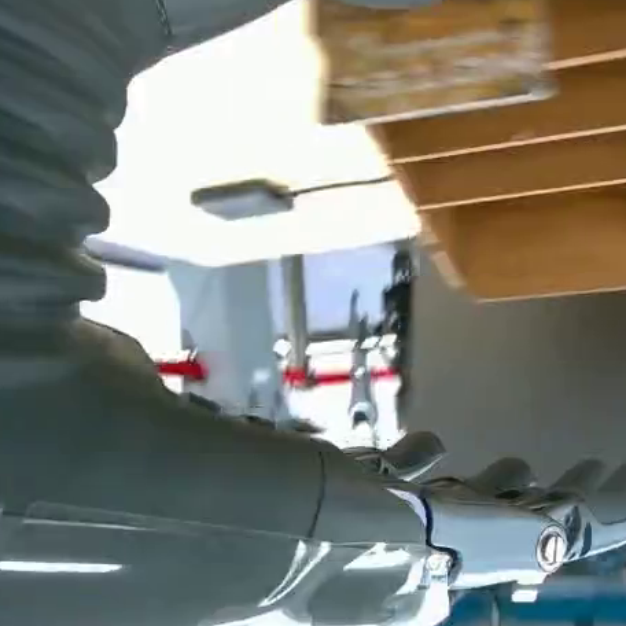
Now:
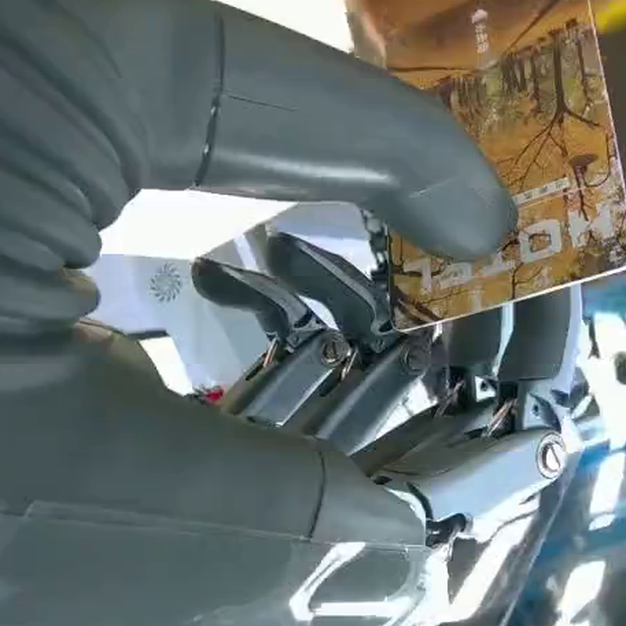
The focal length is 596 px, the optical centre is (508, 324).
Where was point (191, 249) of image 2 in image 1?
[212, 258]
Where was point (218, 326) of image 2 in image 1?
[220, 303]
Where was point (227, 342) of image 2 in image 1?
[222, 321]
